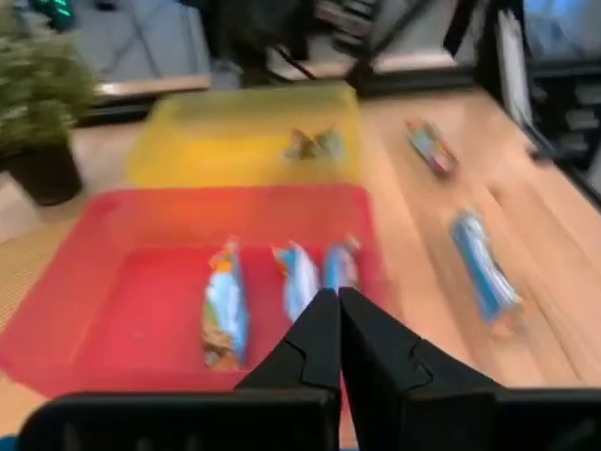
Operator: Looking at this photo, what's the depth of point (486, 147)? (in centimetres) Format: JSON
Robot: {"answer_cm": 50.4}
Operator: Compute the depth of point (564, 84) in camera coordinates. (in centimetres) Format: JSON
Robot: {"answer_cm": 61.1}
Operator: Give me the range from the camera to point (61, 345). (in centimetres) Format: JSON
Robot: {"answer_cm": 30.3}
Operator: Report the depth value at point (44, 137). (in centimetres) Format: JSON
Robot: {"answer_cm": 40.0}
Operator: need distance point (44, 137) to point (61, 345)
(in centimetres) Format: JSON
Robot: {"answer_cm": 21.7}
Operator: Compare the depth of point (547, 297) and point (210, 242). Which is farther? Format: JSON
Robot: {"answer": "point (210, 242)"}
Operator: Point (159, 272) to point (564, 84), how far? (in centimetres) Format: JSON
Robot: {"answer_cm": 63.2}
